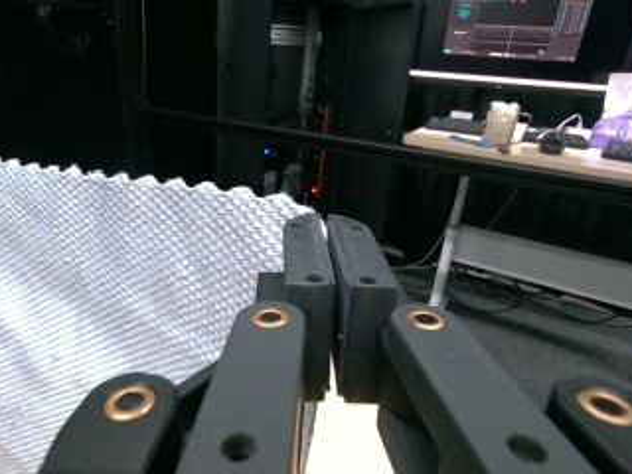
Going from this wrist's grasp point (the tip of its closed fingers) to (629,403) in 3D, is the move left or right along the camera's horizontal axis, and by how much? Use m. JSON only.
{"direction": "right", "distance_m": 0.039}

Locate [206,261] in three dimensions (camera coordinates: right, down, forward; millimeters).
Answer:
(-41, 9, 158)

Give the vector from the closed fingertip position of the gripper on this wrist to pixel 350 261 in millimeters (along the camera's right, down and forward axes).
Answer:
(6, -1, -25)

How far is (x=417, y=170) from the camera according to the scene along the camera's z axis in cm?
191.0

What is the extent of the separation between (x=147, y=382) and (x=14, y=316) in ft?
0.567

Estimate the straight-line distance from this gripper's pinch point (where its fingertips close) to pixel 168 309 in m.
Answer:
0.082

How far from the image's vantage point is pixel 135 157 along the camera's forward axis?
1.412 m

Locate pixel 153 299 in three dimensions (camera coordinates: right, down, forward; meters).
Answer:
(-0.065, 0.025, 0.167)

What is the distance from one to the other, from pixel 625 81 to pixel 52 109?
1.553 meters

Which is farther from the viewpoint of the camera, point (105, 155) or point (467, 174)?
point (105, 155)

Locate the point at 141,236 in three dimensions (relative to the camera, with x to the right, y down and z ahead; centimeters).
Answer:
(-6.9, 0.0, 16.5)

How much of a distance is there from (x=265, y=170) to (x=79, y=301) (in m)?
1.641

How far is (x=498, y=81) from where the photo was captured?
4.360 ft

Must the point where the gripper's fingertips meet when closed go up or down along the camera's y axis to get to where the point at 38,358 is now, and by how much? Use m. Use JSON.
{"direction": "down", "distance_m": 0.049}

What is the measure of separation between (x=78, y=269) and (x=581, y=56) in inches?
57.37

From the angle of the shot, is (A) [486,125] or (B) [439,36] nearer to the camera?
(A) [486,125]

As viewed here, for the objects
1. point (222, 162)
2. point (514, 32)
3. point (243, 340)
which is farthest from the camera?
point (222, 162)

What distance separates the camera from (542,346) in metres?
1.586

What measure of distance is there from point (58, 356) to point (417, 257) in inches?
74.68

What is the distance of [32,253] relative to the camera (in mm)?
183

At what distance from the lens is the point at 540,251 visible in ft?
4.803

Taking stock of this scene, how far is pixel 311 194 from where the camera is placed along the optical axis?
206.4cm

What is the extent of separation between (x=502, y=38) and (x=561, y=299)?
1122 millimetres

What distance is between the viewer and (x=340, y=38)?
1820 millimetres

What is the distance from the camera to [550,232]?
1721 mm

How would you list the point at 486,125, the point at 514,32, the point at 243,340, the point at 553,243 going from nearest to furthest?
1. the point at 243,340
2. the point at 486,125
3. the point at 514,32
4. the point at 553,243

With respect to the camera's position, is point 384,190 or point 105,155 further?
point 384,190
